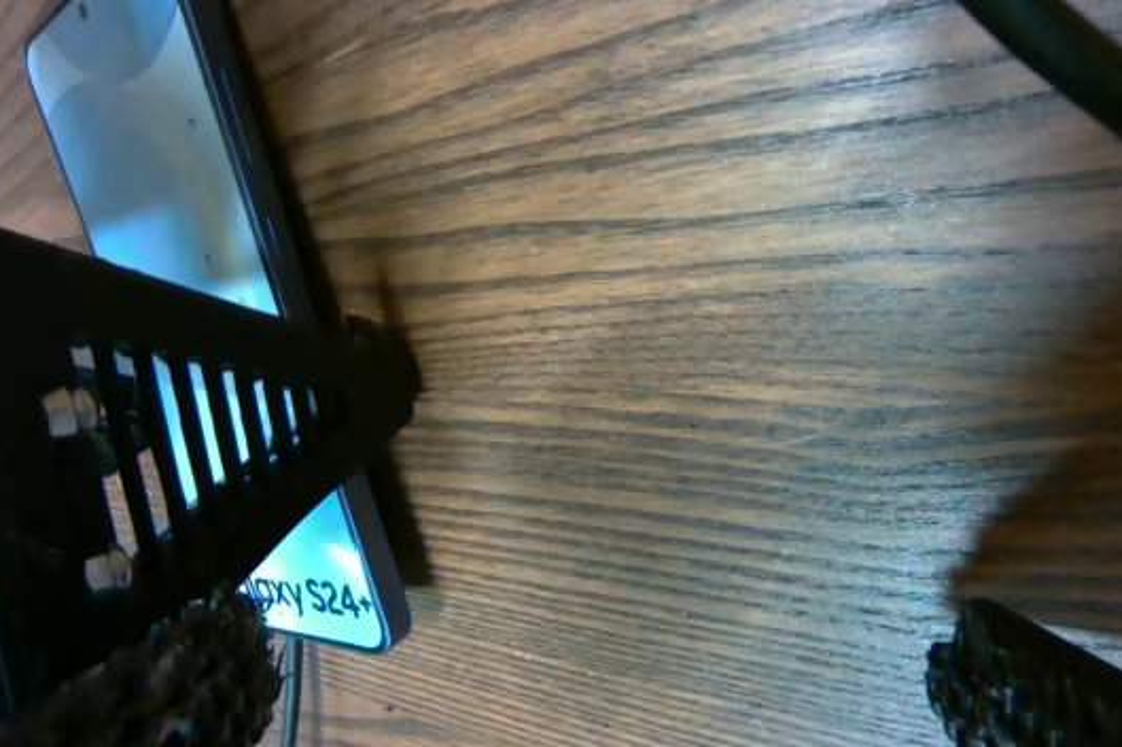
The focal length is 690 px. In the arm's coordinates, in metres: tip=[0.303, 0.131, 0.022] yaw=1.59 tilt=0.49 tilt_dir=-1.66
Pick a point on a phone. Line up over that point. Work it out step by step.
Phone: at (138, 77)
Going straight down, the gripper lands at: (707, 515)
Gap right in the image ≈ -0.132 m
Gap up in the image ≈ 0.073 m
Image right, in the arm's axes = (cos(yaw), sin(yaw)) = (cos(1.59), sin(1.59)) = (-0.019, 1.000)
Image up, in the arm's axes = (-sin(yaw), cos(yaw)) = (-1.000, -0.019)
Move = gap right × image right + gap up × image up = -0.132 × (-0.019, 1.000) + 0.073 × (-1.000, -0.019) = (-0.070, -0.133) m
Goal = tip + move = (0.303, 0.131) + (-0.070, -0.133) = (0.233, -0.002) m
Length of the move = √((-0.070)² + (-0.133)²) = 0.150 m
Lined up before moving (within 0.02 m)? 0.150 ≥ 0.02, so no
